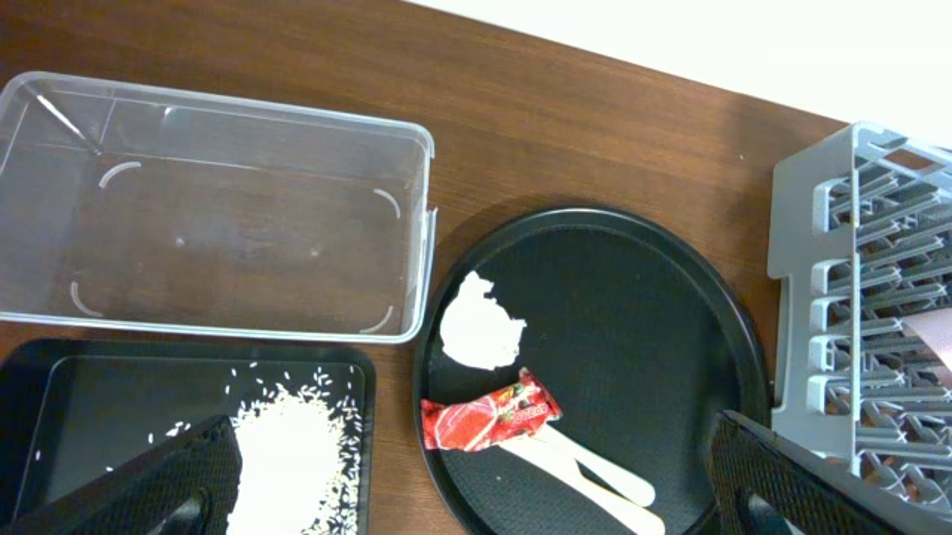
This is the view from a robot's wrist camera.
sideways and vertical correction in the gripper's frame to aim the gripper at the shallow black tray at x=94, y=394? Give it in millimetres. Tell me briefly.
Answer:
Shift 314 mm left and 191 mm down.
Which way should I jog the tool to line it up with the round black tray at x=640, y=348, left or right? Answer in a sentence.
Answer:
For alignment with the round black tray at x=640, y=348, the direction of travel is right.
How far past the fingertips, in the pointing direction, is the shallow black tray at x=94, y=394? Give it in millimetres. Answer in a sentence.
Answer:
Measured along the approach axis, the fingertips are short of the shallow black tray at x=94, y=394 by 231 mm.
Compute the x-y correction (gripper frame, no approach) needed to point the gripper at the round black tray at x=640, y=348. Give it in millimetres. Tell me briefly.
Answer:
Move 165 mm right and 224 mm down.
